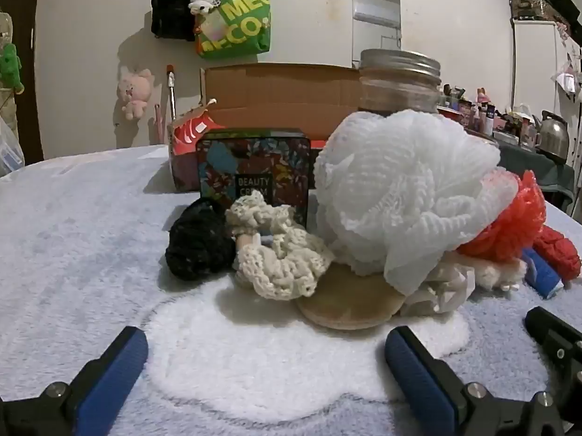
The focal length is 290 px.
Operator: Picture a shutter sliding up over the image from the bottom. Which gets covered first: the large lidded jar at 398,82 or the black scrunchie at 196,245?
Robot: The black scrunchie.
Operator: Suppose a robot must pull the large lidded jar at 398,82, not push it, so it lines up with the image centre. Which side of the large lidded jar at 398,82 should the gripper hold, left or right?
Robot: Left.
Operator: Counting items across the picture from one side, which side, left or right, should you count from for the large lidded jar at 398,82 to be counted after the black scrunchie at 196,245?
Robot: Left.
Operator: Nudge the round tan puff at 349,296 a little leftward in the picture: are the black scrunchie at 196,245 and the round tan puff at 349,296 then further apart or closer together?
Robot: Closer together.
